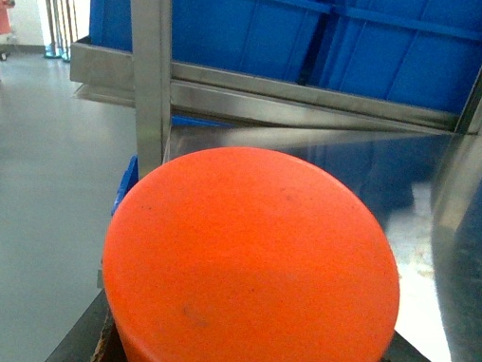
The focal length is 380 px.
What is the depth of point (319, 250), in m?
0.06
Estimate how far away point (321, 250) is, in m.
0.06
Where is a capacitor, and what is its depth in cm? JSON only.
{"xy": [251, 281], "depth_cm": 6.0}
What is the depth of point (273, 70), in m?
0.80
